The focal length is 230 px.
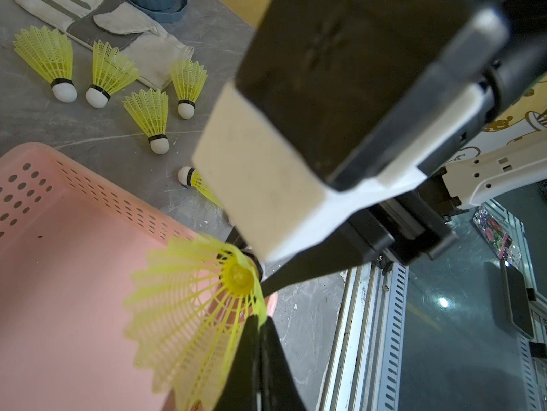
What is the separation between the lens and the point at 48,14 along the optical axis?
321 millimetres

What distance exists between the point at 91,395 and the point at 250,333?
0.265m

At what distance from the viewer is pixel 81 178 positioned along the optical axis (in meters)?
0.226

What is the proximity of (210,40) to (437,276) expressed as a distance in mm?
668

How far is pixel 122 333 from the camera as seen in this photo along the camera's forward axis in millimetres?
248

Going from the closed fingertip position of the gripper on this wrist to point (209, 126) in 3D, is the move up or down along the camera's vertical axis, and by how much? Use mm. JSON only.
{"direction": "up", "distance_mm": 66}

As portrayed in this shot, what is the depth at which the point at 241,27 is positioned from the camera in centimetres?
52.0

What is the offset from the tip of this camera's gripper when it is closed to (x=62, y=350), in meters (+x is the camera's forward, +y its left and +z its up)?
(0.125, 0.209, -0.092)

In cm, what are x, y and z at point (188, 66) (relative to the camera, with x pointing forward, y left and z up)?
(34.7, 13.6, 20.6)

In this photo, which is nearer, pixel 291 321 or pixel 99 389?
pixel 99 389

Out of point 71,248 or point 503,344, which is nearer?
point 71,248

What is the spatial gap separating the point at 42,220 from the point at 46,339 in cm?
12.1

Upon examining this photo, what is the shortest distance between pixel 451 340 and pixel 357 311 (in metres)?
0.225

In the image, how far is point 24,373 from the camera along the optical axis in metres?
0.205

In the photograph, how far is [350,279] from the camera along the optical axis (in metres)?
0.420

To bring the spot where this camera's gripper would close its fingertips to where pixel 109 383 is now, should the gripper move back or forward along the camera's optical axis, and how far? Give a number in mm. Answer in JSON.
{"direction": "forward", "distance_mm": 136}

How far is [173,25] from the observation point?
0.431 metres

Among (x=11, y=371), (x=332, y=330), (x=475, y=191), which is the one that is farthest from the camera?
(x=332, y=330)

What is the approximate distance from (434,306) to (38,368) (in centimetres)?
61.0

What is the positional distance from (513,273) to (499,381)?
10.76 inches

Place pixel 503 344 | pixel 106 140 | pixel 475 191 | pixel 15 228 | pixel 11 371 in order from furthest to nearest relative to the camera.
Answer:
pixel 503 344 > pixel 475 191 > pixel 106 140 > pixel 15 228 > pixel 11 371

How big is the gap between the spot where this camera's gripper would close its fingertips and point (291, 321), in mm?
279

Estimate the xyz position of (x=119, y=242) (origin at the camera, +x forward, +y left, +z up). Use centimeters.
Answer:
(27.4, 19.4, -4.4)

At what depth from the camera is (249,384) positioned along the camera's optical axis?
63 mm

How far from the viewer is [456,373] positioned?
17.74 inches

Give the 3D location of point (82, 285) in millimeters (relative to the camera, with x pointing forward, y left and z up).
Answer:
(244, 216, -85)

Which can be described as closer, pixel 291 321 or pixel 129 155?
pixel 129 155
